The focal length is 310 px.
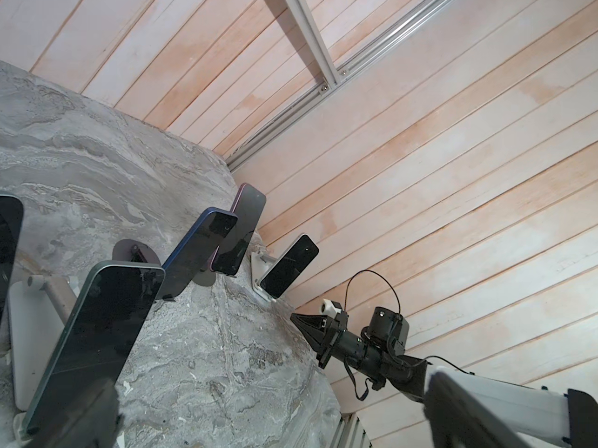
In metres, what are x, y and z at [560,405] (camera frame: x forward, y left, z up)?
(0.455, -0.343, -0.224)

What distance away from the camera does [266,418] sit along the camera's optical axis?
1.695ft

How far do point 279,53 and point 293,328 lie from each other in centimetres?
59.8

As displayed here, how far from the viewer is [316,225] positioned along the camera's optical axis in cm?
88.9

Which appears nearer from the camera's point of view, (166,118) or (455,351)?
(166,118)

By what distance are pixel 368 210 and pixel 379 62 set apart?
36.7 centimetres

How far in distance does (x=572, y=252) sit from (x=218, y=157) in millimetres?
853

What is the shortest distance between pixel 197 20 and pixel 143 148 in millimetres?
237

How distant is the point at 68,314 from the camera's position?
0.269 metres

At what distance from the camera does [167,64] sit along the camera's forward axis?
55.0 cm

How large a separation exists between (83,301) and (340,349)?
0.493 metres

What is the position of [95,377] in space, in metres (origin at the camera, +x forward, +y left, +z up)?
(0.267, 0.182, -0.128)

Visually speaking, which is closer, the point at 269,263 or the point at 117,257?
the point at 117,257

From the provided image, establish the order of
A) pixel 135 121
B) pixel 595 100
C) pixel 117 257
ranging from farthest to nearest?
pixel 595 100
pixel 135 121
pixel 117 257

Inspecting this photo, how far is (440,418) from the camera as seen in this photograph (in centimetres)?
9.1

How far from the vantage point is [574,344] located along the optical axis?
720mm

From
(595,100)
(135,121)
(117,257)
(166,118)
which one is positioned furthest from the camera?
(595,100)

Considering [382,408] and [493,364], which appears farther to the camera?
[382,408]

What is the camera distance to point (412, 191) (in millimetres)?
815

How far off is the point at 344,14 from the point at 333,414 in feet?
2.735

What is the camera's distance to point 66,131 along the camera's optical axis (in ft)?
1.406

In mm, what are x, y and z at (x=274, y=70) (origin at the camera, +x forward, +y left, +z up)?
(732, 60, 343)

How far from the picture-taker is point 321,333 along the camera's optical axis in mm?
628
